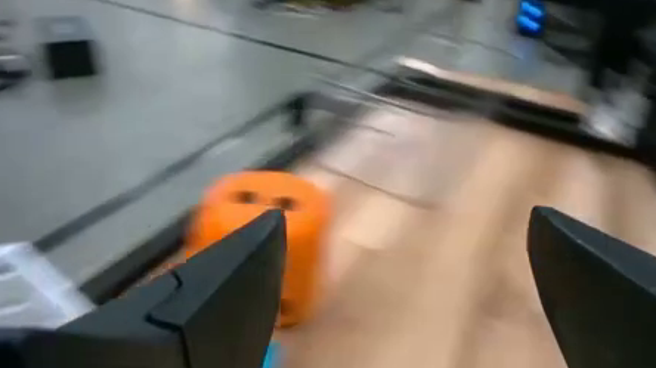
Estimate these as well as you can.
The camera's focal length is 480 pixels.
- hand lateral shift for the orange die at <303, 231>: 5.2cm left
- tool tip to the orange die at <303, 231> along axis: 17.6cm
